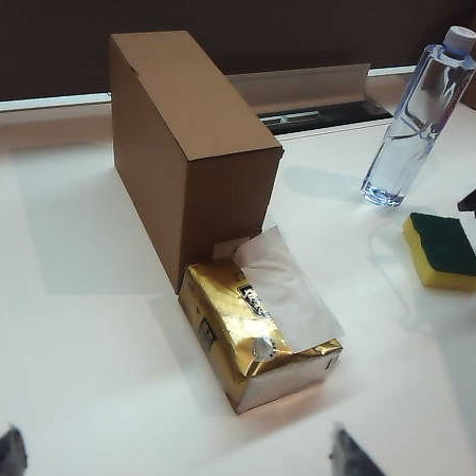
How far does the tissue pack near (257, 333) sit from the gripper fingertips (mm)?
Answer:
I'd put it at 322 mm.
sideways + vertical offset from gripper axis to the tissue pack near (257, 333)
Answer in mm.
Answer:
Go 36 mm right and 180 mm down.
